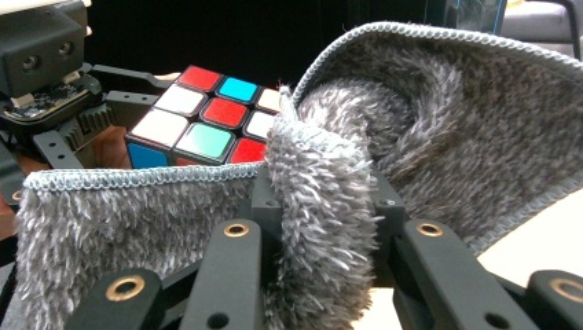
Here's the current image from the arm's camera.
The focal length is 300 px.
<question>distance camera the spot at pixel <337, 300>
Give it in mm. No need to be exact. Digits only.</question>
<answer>74</answer>
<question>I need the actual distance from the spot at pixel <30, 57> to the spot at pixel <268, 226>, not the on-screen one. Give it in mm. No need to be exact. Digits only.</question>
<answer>151</answer>
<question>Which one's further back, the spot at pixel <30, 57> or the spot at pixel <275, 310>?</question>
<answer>spot at pixel <30, 57></answer>
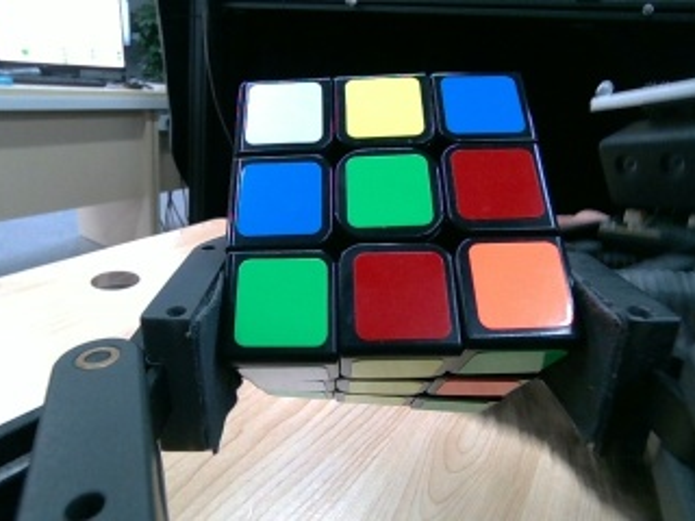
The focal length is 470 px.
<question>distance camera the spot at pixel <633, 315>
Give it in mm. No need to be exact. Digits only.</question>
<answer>71</answer>
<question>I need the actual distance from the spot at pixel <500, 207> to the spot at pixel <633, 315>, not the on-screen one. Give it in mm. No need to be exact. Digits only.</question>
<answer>28</answer>
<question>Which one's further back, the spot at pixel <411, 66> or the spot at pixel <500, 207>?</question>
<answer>spot at pixel <411, 66></answer>
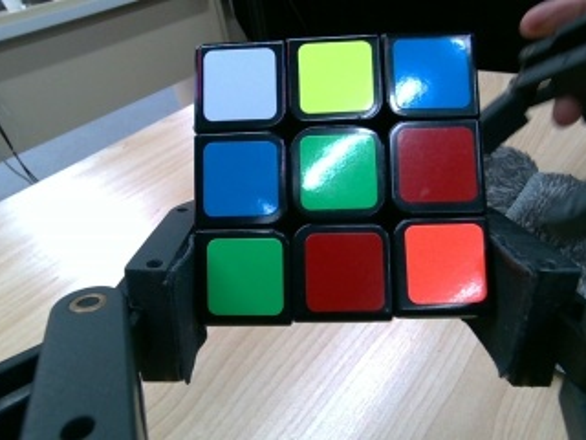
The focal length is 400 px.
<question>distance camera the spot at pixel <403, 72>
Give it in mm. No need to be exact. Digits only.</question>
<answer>82</answer>
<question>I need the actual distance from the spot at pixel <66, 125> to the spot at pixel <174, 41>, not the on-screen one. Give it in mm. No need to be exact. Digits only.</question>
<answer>571</answer>
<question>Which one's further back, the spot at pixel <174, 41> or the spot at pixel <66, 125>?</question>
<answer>spot at pixel <174, 41></answer>
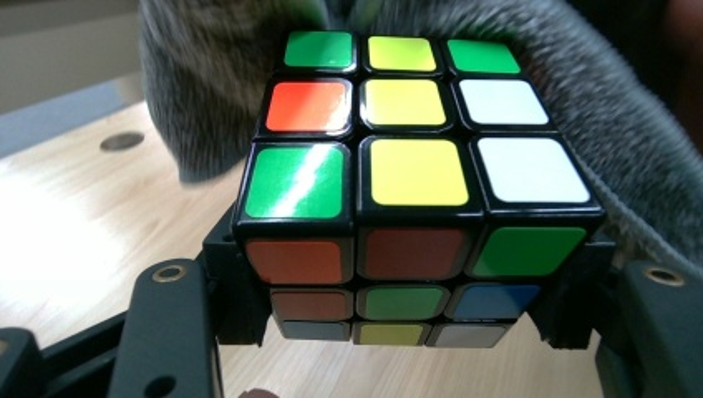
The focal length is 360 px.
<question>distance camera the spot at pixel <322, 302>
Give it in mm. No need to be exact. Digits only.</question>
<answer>81</answer>
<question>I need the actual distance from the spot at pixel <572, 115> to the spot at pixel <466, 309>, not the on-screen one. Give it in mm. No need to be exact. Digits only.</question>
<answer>70</answer>
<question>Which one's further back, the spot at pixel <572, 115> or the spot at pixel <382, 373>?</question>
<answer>spot at pixel <382, 373></answer>
